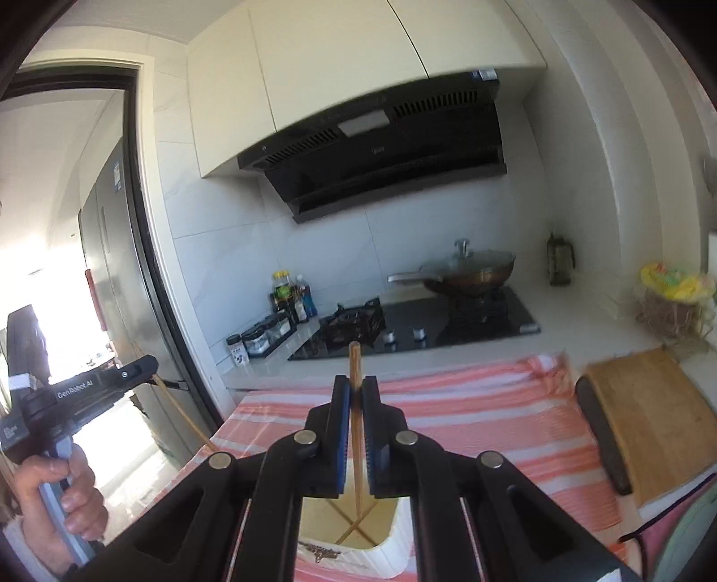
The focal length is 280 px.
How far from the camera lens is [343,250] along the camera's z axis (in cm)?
120.5

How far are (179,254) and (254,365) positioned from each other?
18.29 inches

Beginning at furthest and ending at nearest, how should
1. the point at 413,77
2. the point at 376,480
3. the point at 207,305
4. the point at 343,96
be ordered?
the point at 207,305, the point at 343,96, the point at 413,77, the point at 376,480

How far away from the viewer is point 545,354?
1.629ft

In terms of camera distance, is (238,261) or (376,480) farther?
(238,261)

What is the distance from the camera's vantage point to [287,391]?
737 mm

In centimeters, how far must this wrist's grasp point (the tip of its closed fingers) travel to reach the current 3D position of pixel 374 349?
66.3

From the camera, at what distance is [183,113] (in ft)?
2.439

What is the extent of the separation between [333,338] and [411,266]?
0.462 m

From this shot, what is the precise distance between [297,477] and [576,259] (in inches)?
41.63

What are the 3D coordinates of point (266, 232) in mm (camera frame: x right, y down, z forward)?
(-418, -371, 1240)

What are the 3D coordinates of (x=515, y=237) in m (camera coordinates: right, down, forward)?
(0.646, -0.292, 0.942)

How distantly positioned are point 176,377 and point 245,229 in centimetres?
68.9

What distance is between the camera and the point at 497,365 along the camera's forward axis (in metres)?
0.538

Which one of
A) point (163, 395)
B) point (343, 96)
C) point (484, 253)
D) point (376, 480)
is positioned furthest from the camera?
point (163, 395)

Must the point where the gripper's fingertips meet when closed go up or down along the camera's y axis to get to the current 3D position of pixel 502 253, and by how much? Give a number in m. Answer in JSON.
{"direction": "up", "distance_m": 0.213}

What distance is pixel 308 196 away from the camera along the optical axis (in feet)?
3.384

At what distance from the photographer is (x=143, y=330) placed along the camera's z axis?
909 millimetres

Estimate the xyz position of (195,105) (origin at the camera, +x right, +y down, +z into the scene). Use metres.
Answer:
(-0.658, -0.850, 0.766)

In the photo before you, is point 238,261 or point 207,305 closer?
point 207,305

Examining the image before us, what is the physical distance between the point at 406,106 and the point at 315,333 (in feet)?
2.812

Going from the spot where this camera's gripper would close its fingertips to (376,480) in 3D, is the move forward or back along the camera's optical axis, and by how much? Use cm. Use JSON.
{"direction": "back", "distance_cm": 6.0}

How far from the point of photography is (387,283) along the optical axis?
1195 millimetres

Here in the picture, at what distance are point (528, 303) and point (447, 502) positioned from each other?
2.960 feet

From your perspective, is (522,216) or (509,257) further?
(522,216)

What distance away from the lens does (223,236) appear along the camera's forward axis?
98.1 cm

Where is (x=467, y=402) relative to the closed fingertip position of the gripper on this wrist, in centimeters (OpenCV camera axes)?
(24.0, 15.9, 39.7)
